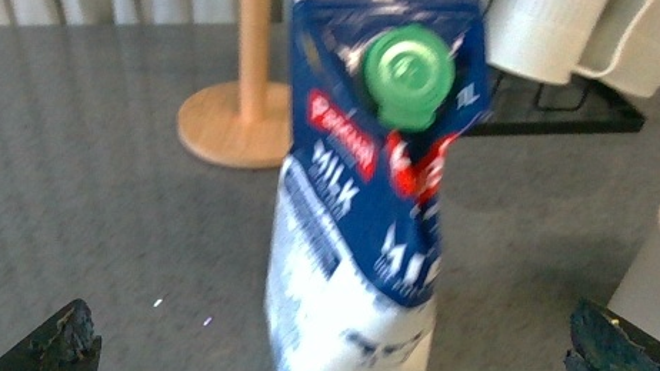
L/R of the milk at x=365, y=224 w.r.t. gripper = Right
jaw tips to the milk at x=365, y=224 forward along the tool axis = 0.099 m
